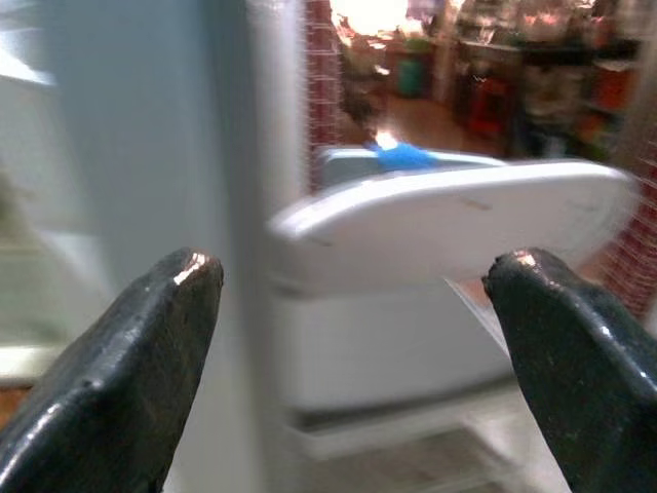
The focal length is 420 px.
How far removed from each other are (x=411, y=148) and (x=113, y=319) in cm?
81.0

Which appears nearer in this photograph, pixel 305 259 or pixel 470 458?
pixel 305 259

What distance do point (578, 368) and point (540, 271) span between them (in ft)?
0.068

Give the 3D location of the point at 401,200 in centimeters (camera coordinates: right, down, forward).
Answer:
(6.0, -3.4, 33.0)

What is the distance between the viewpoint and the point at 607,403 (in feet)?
0.205

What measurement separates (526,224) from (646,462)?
1.204 ft

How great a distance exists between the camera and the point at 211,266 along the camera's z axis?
0.305ft

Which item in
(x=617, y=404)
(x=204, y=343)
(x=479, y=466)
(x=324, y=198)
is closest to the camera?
(x=617, y=404)

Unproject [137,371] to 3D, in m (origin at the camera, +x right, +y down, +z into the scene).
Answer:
(-0.028, 0.019, 0.060)

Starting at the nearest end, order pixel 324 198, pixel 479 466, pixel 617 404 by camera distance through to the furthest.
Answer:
1. pixel 617 404
2. pixel 324 198
3. pixel 479 466

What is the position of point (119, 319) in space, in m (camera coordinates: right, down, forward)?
(-0.033, 0.012, 0.065)

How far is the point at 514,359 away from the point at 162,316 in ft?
0.238

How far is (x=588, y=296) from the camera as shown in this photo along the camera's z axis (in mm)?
71

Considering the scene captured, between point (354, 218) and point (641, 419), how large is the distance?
27.6 cm

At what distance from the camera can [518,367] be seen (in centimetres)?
8.7

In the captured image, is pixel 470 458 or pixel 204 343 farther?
pixel 470 458

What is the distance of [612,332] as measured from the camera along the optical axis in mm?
64

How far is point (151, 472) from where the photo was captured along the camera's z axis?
67mm

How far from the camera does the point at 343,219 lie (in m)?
0.325

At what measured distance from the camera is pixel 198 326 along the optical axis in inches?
3.32

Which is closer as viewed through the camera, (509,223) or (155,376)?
(155,376)

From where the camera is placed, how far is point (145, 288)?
0.241 feet
